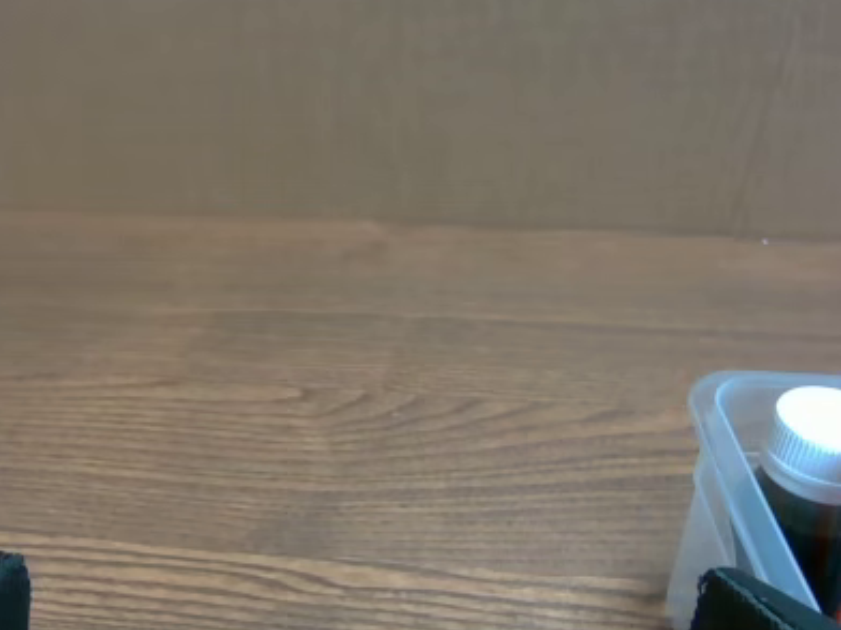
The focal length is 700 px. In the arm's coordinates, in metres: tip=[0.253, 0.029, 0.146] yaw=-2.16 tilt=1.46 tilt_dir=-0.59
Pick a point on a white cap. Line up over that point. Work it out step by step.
White cap: at (824, 455)
Spot straight below the gripper: below the image
Gap right in the image ≈ 0.126 m
Gap up in the image ≈ 0.080 m
Image right, in the arm's axes = (cos(yaw), sin(yaw)) = (cos(-2.16), sin(-2.16)) = (-0.556, -0.831)
Image up, in the arm's axes = (-sin(yaw), cos(yaw)) = (0.831, -0.556)
Move = gap right · image right + gap up · image up = 0.126 · (-0.556, -0.831) + 0.080 · (0.831, -0.556) = (-0.004, -0.149) m
New position = tip + move = (0.253, 0.029) + (-0.004, -0.149) = (0.249, -0.120) m
Distance to move = √((-0.004)² + (-0.149)²) = 0.149 m
Lined up already (within 0.02 m)? 0.149 ≥ 0.02, so no
